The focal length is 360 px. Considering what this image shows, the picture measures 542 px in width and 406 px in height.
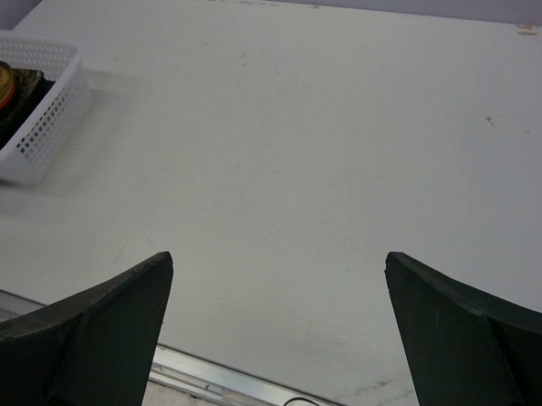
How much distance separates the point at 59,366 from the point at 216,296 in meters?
0.388

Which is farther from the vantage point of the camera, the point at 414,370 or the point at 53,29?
the point at 53,29

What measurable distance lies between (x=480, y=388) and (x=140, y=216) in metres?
0.507

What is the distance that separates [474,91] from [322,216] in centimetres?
35.4

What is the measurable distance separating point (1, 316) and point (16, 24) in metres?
0.750

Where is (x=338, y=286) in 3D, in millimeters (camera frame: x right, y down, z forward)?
(84, 103, 442)

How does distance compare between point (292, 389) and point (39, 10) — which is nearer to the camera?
point (292, 389)

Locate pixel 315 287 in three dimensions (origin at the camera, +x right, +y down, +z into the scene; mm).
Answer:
(55, 105, 444)

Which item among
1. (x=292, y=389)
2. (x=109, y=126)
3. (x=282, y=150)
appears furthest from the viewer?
(x=109, y=126)

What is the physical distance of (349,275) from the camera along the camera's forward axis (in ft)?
1.467

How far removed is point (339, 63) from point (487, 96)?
25.6cm

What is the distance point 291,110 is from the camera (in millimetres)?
603

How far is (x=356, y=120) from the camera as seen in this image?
1.895ft

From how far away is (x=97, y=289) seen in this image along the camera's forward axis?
10.3 centimetres

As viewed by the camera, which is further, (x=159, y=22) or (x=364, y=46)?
(x=159, y=22)

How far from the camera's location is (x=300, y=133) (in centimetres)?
57.3

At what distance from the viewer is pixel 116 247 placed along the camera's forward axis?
1.652 feet

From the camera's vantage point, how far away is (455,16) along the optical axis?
0.673 meters

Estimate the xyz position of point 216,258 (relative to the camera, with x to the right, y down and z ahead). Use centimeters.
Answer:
(-7.2, 7.4, 47.8)

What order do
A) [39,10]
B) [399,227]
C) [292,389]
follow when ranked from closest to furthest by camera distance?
[292,389]
[399,227]
[39,10]

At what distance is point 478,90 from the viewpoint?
0.587 meters

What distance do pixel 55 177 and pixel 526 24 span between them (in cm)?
87.6

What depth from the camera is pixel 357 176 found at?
521mm
